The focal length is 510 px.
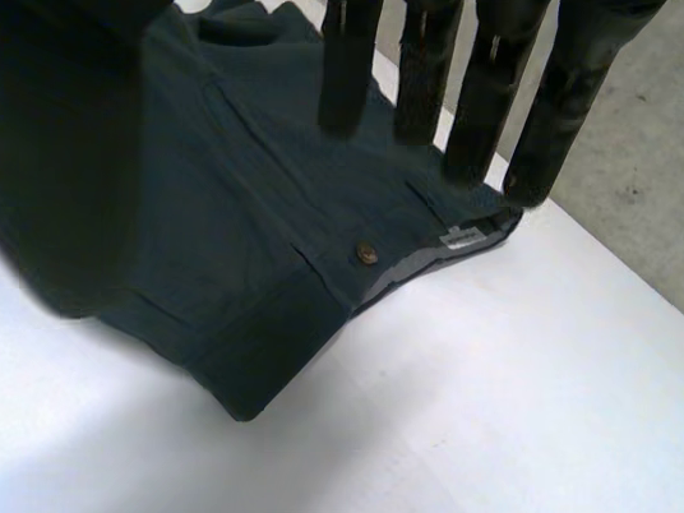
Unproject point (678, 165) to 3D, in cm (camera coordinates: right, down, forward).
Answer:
(41.6, -11.3, 61.8)

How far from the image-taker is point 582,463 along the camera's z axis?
324 millimetres

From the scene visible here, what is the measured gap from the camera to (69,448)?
18.9 cm

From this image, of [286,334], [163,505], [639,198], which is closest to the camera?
[163,505]

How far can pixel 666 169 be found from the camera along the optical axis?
62.7 cm

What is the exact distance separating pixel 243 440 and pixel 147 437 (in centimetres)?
4.1

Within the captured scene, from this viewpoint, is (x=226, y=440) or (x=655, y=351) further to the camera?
(x=655, y=351)

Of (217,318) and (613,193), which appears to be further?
(613,193)

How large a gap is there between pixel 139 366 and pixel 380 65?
67.8 centimetres

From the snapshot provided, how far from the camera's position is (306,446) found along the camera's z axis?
0.24 m

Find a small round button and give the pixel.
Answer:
(368, 253)

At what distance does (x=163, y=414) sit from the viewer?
0.22m

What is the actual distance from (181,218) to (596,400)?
335mm

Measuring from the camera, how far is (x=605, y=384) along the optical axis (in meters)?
0.41

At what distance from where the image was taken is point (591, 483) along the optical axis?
315mm

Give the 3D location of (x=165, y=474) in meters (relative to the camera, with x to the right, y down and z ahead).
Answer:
(-0.071, 0.087, 0.198)

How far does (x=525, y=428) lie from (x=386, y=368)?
10.4 cm

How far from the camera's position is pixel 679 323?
24.21 inches
